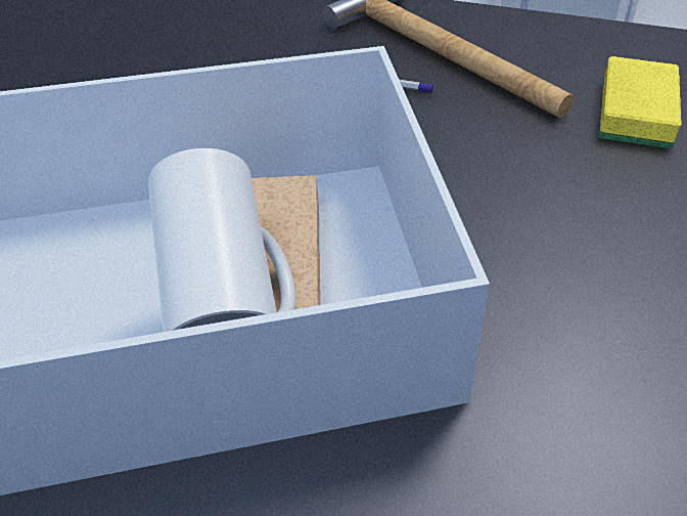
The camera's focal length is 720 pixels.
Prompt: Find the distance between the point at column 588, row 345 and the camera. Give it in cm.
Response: About 50.8 cm.

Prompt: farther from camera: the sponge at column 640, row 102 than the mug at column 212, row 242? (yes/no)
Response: Yes.

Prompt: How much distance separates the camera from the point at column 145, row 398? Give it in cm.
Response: About 40.7 cm.

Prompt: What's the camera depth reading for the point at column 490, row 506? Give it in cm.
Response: Roughly 42.9 cm from the viewpoint.

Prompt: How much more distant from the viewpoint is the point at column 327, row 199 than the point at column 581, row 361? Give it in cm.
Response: 12.4 cm behind.

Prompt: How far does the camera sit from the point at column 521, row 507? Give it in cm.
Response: Close to 42.8 cm.

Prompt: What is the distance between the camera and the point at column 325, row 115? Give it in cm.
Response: 60.1 cm.

